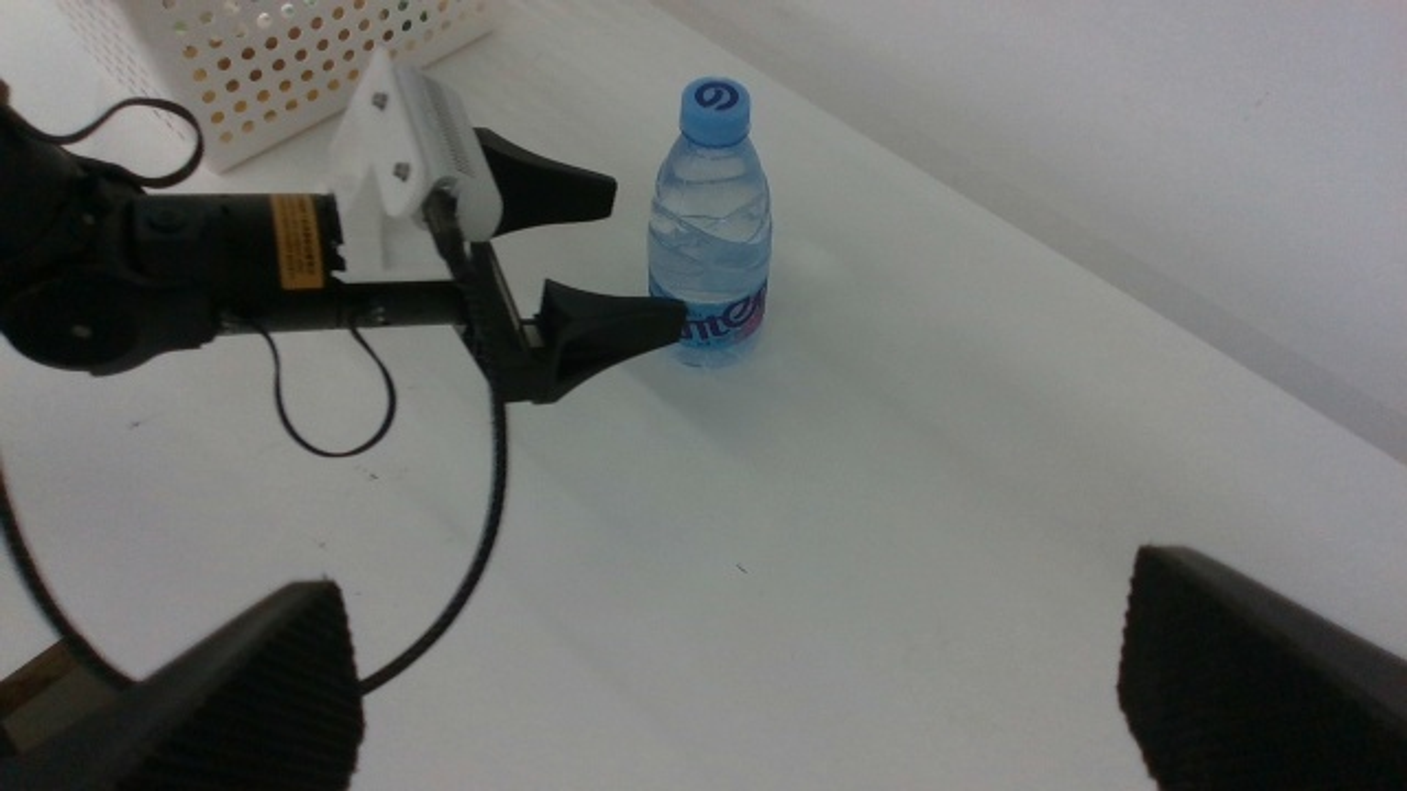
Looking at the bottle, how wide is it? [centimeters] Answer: 6.1 centimetres.
